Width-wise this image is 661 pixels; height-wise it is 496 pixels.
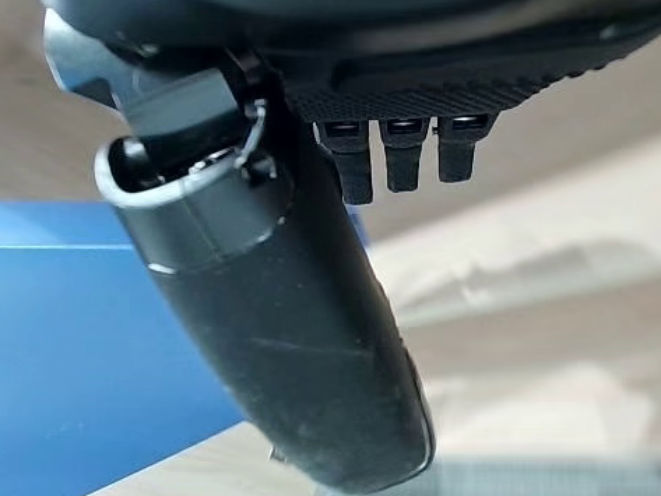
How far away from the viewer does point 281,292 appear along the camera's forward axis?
0.065 metres

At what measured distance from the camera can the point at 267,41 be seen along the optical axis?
0.051m

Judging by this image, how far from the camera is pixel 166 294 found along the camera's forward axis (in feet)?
0.229

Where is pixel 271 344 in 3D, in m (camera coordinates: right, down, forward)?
(-0.009, 0.016, 0.070)

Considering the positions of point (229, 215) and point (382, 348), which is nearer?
point (229, 215)

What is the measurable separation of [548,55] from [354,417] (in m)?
0.068

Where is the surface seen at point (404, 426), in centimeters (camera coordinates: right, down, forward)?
(1.5, 3.7, 8.8)

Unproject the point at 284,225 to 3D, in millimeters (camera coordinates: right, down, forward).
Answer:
(-7, -3, 62)

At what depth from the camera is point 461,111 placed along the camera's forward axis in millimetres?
73

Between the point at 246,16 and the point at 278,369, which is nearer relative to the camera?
the point at 246,16

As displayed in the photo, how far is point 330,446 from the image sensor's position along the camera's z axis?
0.085m

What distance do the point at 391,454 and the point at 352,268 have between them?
0.145 feet

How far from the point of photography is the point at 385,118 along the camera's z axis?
0.251ft

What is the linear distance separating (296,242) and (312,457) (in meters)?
0.049

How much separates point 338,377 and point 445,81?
0.052 metres

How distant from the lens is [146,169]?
6.2 centimetres

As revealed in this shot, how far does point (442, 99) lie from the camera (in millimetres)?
68

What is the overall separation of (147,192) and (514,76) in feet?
0.180

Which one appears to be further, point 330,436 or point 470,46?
point 330,436

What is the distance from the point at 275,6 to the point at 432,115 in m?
0.039

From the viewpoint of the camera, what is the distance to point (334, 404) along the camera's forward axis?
0.079 meters
